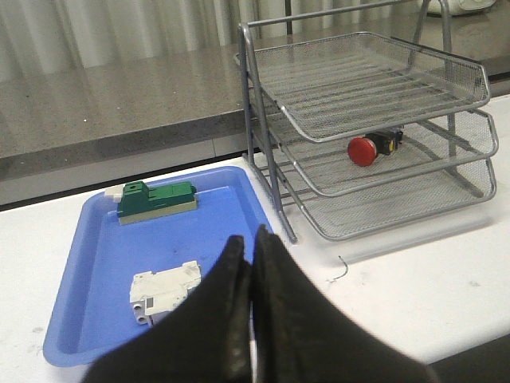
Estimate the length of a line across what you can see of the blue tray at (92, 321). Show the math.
Real size ~ 28.8 cm
Edge pixels: (57, 299), (251, 188)
Apparent size = sqrt((251 - 57)**2 + (299 - 188)**2) = 224 px
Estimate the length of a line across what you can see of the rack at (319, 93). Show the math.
Real size ~ 35.1 cm
Edge pixels: (247, 138), (487, 100)
Apparent size = sqrt((487 - 247)**2 + (138 - 100)**2) = 243 px
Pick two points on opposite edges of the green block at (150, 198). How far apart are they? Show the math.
Real size ~ 11.6 cm
Edge pixels: (118, 205), (195, 189)
Apparent size = sqrt((195 - 118)**2 + (205 - 189)**2) = 79 px
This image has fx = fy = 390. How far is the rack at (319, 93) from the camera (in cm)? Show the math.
Depth = focal length * real size / apparent size = 390 * 35.1 / 243 = 56.3 cm
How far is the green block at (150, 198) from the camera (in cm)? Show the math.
Depth = focal length * real size / apparent size = 390 * 11.6 / 79 = 57.3 cm
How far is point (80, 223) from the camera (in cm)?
56.5
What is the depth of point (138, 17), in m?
1.151
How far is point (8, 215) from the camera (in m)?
0.666
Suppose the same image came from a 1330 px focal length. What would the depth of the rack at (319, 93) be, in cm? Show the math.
Depth = focal length * real size / apparent size = 1330 * 35.1 / 243 = 192.1 cm
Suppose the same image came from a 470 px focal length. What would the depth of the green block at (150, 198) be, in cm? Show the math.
Depth = focal length * real size / apparent size = 470 * 11.6 / 79 = 69.0 cm
